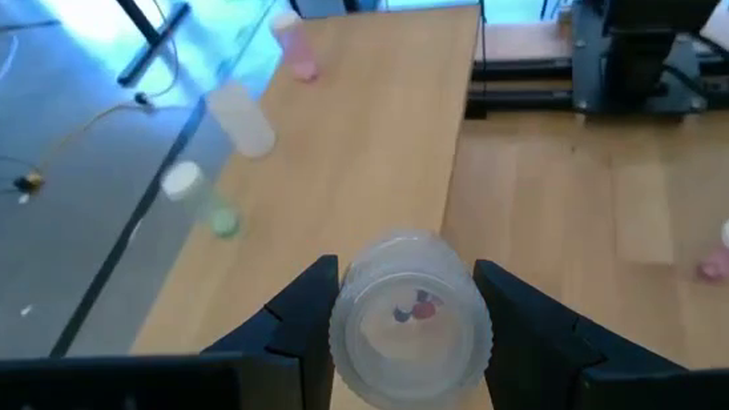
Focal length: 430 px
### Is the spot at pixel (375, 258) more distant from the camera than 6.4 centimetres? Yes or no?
yes

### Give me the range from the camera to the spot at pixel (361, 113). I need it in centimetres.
around 36.8 centimetres

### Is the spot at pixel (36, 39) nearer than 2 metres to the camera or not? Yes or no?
no

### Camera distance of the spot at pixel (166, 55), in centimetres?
around 261.1 centimetres

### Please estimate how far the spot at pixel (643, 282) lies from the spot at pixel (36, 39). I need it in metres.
around 4.081 metres

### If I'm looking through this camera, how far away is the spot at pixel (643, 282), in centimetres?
around 37.0 centimetres

